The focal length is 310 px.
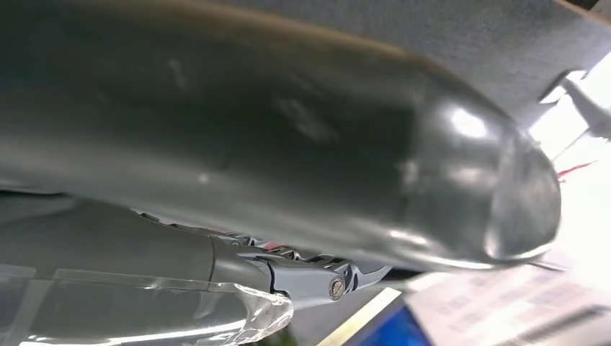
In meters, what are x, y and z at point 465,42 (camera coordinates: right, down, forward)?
(0.976, -0.814, 1.870)

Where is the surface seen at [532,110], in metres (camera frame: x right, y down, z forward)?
(2.302, -0.669, 3.109)

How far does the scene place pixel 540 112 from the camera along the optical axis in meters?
3.217

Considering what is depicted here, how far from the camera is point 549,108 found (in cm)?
321.4

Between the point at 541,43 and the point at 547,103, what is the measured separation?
1135 mm

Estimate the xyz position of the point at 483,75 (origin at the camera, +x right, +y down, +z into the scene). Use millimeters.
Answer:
(1289, -735, 2231)

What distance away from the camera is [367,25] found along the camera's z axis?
1467 mm

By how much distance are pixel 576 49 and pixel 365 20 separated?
7.480 ft

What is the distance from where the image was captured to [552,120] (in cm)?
331.6

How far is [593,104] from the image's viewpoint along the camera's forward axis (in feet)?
8.390

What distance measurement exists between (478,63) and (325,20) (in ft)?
4.357

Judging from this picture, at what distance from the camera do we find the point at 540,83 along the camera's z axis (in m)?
2.728

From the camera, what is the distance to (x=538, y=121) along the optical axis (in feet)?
11.064

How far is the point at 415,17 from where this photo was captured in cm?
155.0

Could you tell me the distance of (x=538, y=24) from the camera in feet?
6.730
